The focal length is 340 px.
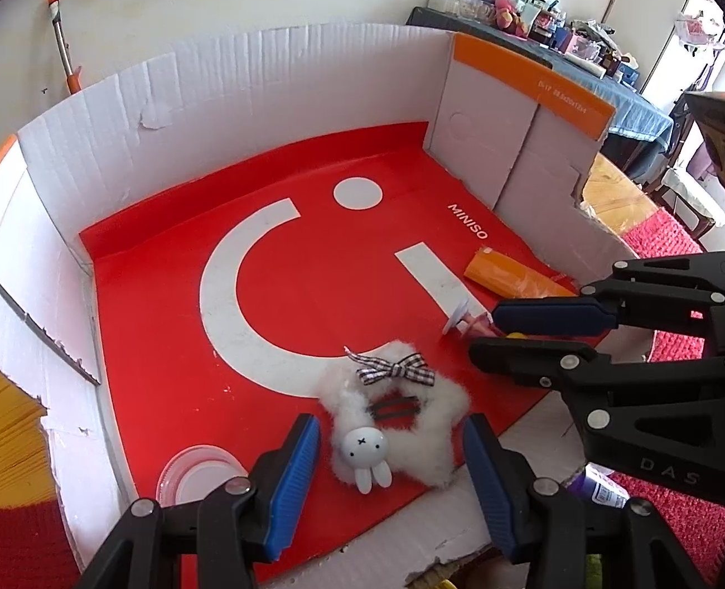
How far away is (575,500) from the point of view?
5.9cm

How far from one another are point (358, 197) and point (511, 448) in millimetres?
175

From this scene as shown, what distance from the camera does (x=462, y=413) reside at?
0.426 feet

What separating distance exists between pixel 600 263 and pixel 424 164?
0.487 ft

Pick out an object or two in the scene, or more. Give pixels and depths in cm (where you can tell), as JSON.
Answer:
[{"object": "cardboard box", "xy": [290, 87], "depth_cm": 17.8}, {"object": "small bottle", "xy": [603, 489], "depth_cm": 9.9}, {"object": "pink-rimmed clear lid", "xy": [196, 469]}, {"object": "white fluffy star plush", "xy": [424, 428], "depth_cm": 12.0}]

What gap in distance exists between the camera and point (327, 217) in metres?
0.209

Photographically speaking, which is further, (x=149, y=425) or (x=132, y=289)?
(x=132, y=289)

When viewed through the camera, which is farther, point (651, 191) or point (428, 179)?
point (651, 191)

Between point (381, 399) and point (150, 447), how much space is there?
0.345 feet

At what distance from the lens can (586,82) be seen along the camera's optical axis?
0.707 metres

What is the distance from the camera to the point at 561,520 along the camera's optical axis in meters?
0.054

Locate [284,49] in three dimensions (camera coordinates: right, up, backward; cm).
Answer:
(-4.7, 14.2, -15.7)

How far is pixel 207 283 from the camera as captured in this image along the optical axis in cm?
17.2

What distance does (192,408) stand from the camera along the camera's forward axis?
132 mm

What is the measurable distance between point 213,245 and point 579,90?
0.224 metres

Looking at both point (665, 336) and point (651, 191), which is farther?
point (651, 191)

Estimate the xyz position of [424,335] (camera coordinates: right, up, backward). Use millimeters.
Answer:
(30, -20, -163)

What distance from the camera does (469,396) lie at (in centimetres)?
14.4
